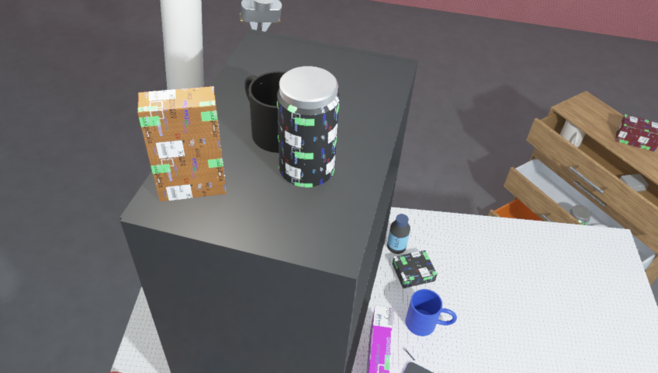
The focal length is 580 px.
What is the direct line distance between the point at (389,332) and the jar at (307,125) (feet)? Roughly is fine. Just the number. 2
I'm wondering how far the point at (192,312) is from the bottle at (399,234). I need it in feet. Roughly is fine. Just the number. 2
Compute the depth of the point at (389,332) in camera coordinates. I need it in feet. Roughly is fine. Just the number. 4
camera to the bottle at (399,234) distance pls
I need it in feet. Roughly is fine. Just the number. 4
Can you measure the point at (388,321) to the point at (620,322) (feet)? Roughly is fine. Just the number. 2
